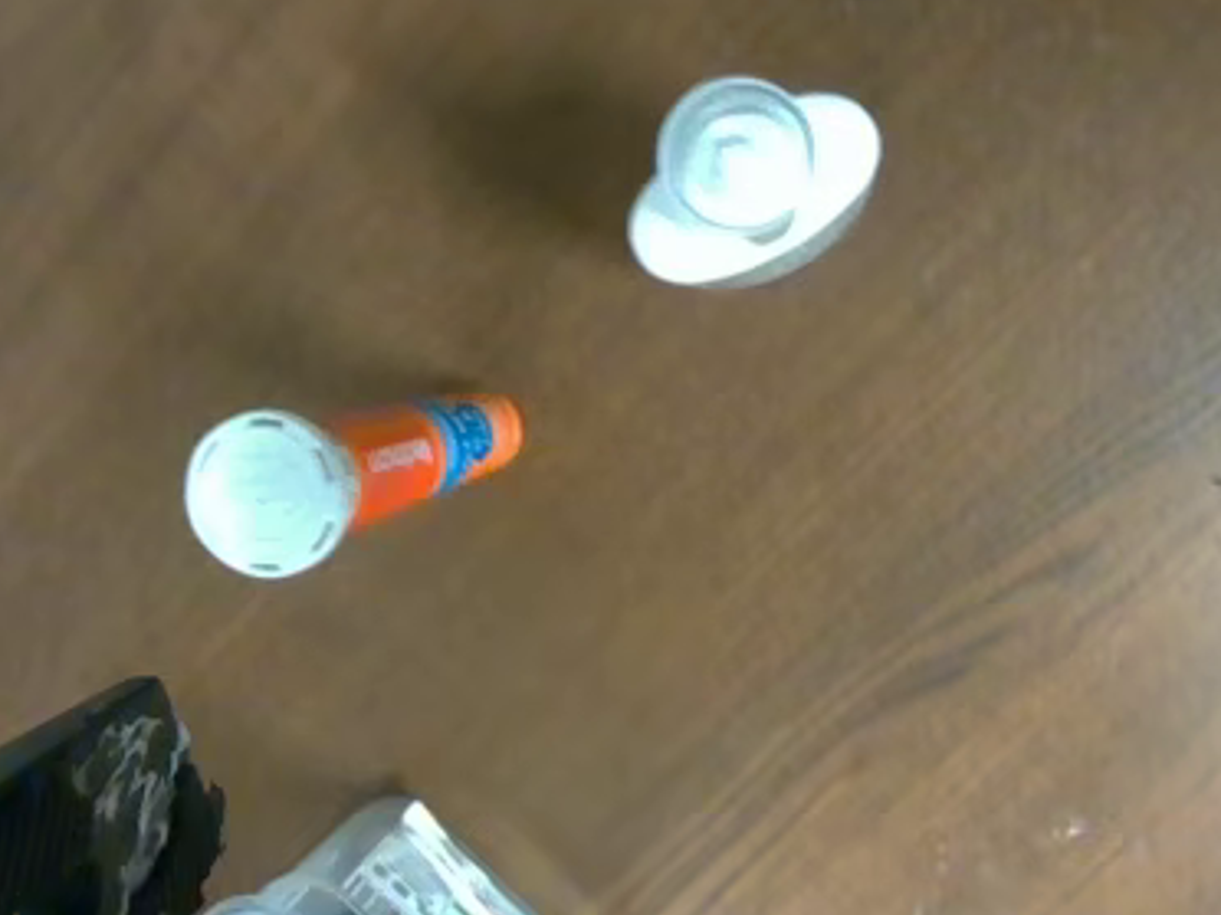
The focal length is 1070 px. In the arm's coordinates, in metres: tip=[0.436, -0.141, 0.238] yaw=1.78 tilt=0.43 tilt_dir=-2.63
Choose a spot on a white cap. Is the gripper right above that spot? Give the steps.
White cap: at (267, 480)
Spot straight below the gripper: (802, 449)
Error right in the picture ≈ -0.104 m
Error up in the picture ≈ 0.006 m (measured parallel to the ground, though from here the point appears below the landing spot)
Picture right, in the arm's axes = (cos(yaw), sin(yaw)) = (cos(1.78), sin(1.78)) = (-0.208, 0.978)
Picture up, in the arm's axes = (-sin(yaw), cos(yaw)) = (-0.978, -0.208)
Move = error right × picture right + error up × picture up = -0.104 × (-0.208, 0.978) + 0.006 × (-0.978, -0.208) = (0.016, -0.103) m
New position = tip + move = (0.436, -0.141) + (0.016, -0.103) = (0.452, -0.244) m
Length of the move = √(0.016² + (-0.103)²) = 0.104 m
Lined up (within 0.02 m)? 0.104 ≥ 0.02, so no
